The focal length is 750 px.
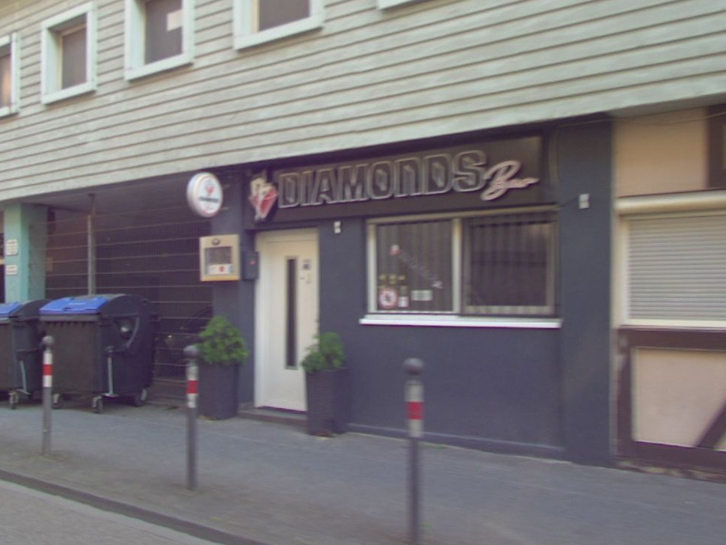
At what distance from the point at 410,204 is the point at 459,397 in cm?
189

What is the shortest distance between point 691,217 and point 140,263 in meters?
20.0

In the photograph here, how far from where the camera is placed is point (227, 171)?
8.88 meters

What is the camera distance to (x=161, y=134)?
898 centimetres

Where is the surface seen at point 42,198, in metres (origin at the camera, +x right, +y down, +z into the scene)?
(-4.86, -1.09, 10.79)

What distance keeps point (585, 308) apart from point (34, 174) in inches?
309

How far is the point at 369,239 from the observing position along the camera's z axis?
795 cm

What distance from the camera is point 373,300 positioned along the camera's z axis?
312 inches

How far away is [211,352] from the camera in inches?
333

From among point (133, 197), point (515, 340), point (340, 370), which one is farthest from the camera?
point (133, 197)

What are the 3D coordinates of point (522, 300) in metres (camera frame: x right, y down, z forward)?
(1.44, 0.25, 7.16)

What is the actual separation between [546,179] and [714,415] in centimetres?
229

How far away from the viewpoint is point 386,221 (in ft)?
25.7

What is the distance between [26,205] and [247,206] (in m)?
4.68

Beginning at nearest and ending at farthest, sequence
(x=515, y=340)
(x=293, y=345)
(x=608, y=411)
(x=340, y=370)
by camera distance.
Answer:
(x=608, y=411) < (x=515, y=340) < (x=340, y=370) < (x=293, y=345)

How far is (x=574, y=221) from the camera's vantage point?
6733 mm

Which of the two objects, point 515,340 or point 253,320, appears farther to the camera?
point 253,320

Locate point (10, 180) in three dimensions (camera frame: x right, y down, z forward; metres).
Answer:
(-5.37, -1.37, 10.80)

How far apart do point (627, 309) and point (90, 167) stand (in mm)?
6831

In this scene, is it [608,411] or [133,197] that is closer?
[608,411]

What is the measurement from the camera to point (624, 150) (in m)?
6.60

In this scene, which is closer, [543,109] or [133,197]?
[543,109]

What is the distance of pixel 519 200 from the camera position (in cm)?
698
